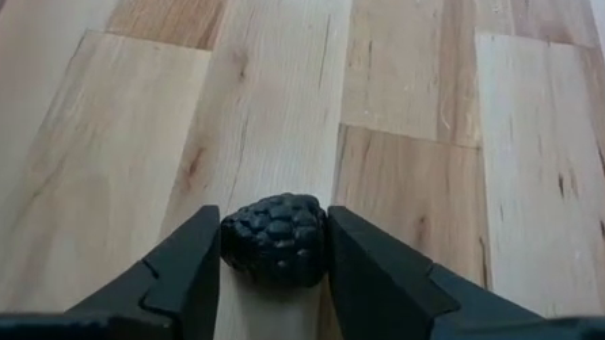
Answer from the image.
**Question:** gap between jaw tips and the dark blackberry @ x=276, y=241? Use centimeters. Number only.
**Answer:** 1.0

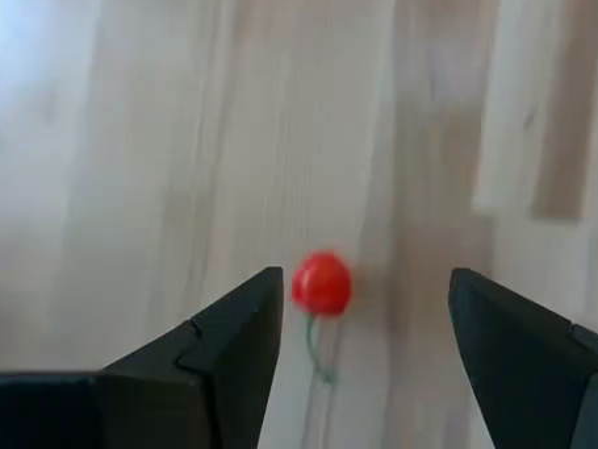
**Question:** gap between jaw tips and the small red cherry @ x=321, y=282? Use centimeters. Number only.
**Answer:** 5.5

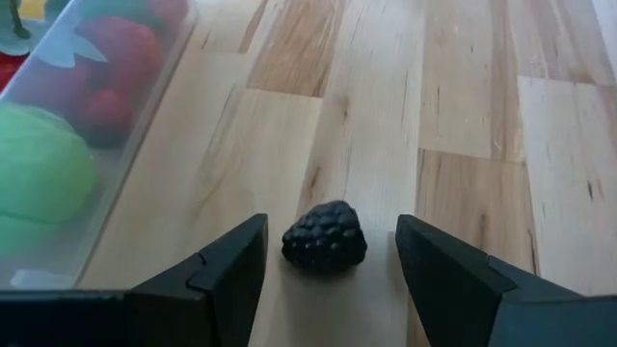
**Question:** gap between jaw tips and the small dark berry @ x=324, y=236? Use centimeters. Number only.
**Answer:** 1.3

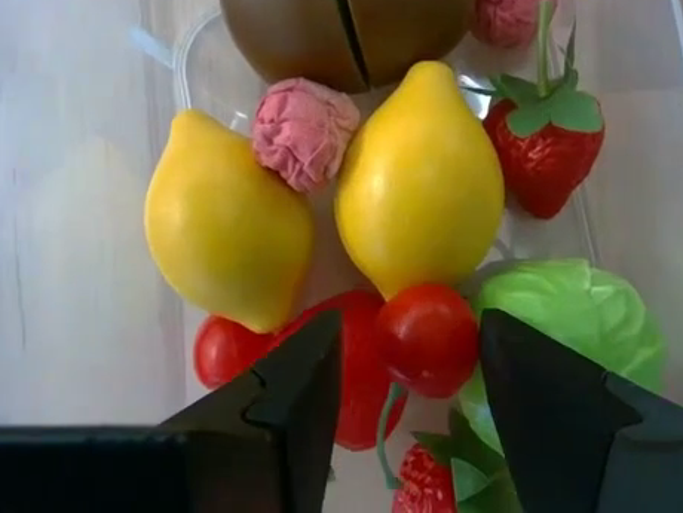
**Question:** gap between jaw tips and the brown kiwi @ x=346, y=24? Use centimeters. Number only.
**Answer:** 7.3

